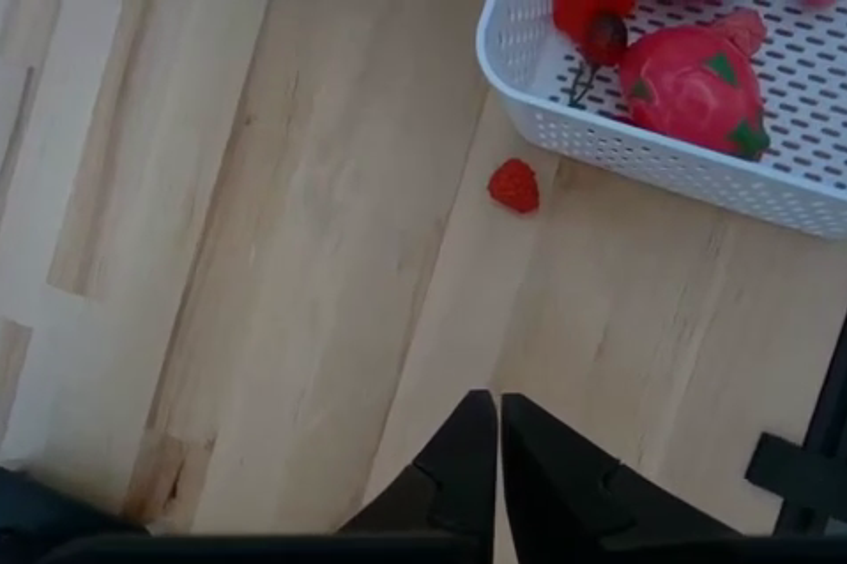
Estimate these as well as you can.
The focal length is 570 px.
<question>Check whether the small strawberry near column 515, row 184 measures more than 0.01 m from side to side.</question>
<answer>yes</answer>
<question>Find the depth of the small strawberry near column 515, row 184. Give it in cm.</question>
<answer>Roughly 28.7 cm.</answer>
